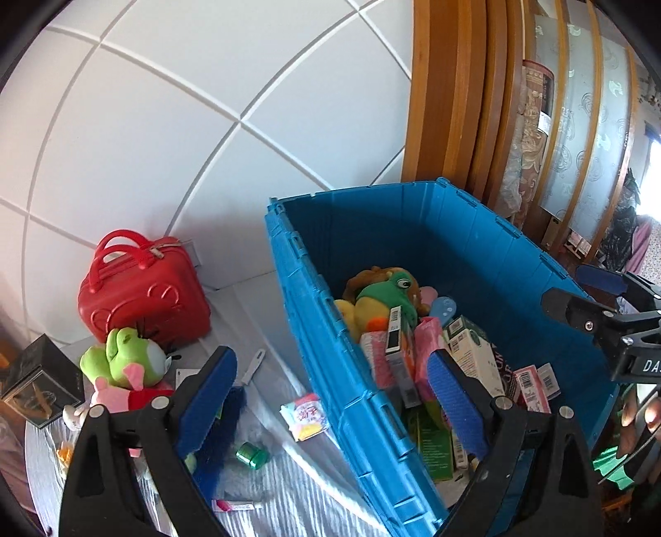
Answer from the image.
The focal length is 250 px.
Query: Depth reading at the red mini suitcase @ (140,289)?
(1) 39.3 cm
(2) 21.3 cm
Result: 1
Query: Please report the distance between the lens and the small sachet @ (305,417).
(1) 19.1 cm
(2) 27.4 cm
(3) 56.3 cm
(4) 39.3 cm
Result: 4
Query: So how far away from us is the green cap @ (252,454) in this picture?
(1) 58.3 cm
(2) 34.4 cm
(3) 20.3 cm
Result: 2
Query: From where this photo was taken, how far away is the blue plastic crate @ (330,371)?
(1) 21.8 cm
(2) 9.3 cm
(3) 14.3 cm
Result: 1
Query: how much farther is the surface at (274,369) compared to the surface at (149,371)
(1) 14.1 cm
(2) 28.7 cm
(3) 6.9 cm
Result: 1
